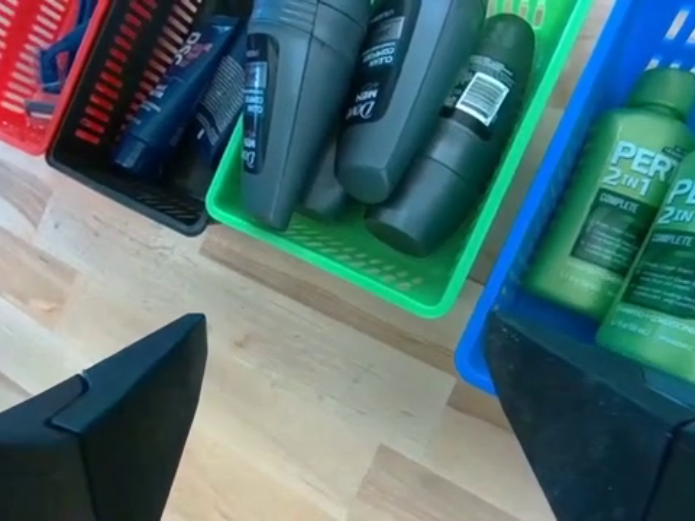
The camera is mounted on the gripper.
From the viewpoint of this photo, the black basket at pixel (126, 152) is 254 mm away.
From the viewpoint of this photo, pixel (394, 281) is 191 mm away.
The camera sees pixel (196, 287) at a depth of 266 mm.
